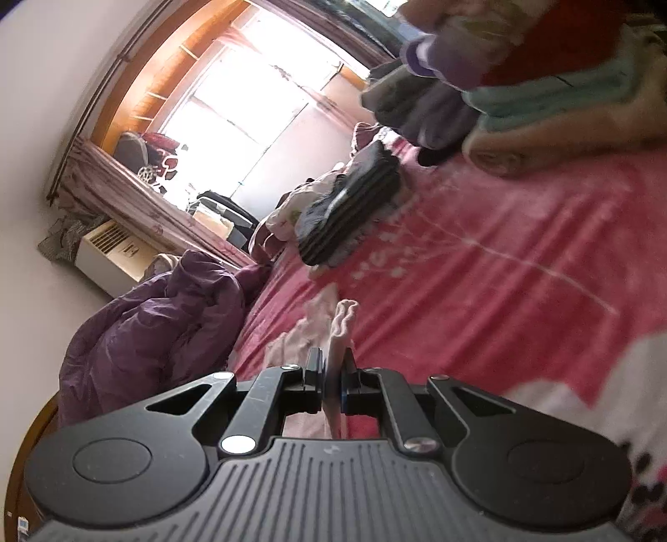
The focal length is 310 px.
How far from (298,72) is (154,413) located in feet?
11.987

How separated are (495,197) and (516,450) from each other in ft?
0.871

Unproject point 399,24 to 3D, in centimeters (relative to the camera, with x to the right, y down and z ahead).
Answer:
(40.9, -156.3, 137.4)

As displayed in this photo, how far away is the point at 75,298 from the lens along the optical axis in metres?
1.606

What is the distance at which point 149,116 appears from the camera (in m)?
2.681

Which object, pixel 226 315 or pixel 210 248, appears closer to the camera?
pixel 226 315

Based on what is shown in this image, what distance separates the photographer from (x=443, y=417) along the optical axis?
0.071m

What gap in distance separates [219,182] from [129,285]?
184.4 cm

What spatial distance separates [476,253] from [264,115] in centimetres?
350.2

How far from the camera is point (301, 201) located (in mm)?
797

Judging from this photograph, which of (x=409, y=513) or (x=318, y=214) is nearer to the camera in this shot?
(x=409, y=513)

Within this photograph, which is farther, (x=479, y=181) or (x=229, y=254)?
(x=229, y=254)

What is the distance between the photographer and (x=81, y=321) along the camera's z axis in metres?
1.541

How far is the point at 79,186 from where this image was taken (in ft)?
5.957

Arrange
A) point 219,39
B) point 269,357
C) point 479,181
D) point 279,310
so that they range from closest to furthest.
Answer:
point 479,181 → point 269,357 → point 279,310 → point 219,39

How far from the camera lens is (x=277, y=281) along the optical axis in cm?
73.1

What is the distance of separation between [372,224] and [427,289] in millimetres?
185

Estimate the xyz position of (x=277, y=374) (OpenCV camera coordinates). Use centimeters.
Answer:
(-1.7, 2.8, 9.0)

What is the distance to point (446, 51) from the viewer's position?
162 mm

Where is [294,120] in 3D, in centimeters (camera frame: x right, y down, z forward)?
(-42.1, -179.3, 312.4)

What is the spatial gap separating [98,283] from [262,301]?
70.71 inches

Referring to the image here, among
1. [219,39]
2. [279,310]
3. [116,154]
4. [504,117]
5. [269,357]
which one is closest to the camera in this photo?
[504,117]

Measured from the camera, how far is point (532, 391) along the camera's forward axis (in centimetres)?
13.9
